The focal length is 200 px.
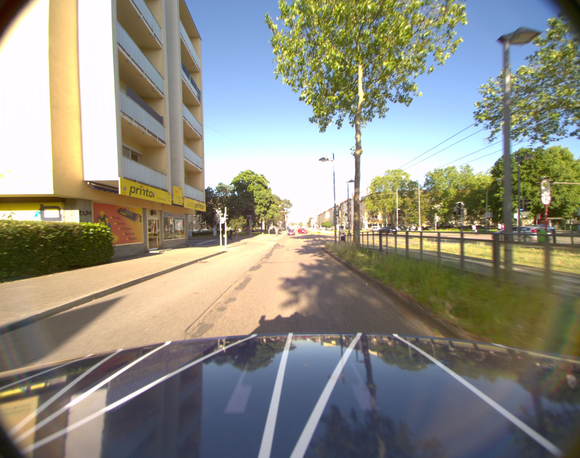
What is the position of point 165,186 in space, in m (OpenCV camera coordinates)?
(-7.88, -2.80, 12.74)

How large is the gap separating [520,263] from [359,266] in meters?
6.57

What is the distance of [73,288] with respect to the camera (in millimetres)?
5736

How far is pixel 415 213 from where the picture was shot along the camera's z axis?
2177 inches

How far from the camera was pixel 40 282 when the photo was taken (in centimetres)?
635

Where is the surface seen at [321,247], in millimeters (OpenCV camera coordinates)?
(2559, 1314, 17110)

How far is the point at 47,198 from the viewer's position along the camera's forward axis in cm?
790

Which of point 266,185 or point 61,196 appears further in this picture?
point 266,185

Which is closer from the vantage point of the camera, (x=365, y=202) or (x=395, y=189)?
(x=395, y=189)

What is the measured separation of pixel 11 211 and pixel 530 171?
64.9m

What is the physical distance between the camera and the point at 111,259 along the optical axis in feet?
30.0

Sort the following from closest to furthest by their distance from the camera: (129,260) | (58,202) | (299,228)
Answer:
1. (58,202)
2. (129,260)
3. (299,228)

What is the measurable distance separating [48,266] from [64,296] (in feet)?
9.69

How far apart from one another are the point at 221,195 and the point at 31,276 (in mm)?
42989

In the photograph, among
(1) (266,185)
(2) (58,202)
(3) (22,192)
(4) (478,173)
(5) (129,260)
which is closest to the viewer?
(3) (22,192)

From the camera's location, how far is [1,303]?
15.0 feet

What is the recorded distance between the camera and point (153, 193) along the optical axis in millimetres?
11269

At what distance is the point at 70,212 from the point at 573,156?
73448 mm

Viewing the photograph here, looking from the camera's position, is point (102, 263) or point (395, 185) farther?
point (395, 185)

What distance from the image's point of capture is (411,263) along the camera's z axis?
17.6ft

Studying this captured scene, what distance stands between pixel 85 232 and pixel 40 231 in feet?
4.75

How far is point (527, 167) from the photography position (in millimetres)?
39178

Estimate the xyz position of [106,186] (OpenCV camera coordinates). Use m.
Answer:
(-8.69, -2.10, 9.59)
